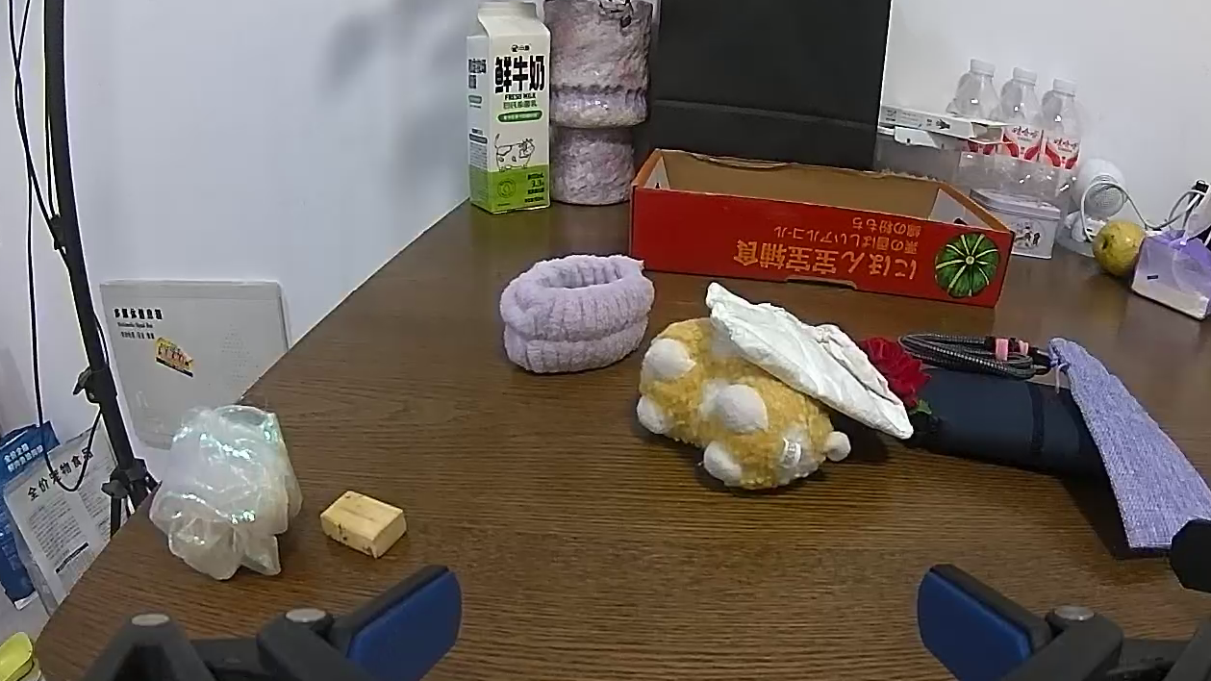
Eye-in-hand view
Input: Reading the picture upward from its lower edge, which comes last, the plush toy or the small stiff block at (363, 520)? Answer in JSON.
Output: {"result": "the plush toy"}
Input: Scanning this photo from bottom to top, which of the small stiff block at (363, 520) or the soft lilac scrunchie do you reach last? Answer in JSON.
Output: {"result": "the soft lilac scrunchie"}
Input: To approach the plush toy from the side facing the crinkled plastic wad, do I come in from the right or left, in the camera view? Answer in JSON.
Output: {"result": "left"}
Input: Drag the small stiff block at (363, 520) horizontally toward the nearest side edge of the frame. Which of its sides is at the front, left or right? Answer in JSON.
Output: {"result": "left"}
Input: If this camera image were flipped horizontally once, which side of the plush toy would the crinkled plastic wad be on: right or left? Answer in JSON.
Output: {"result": "right"}
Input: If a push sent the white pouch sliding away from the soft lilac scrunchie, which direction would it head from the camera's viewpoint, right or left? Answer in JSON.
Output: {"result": "right"}
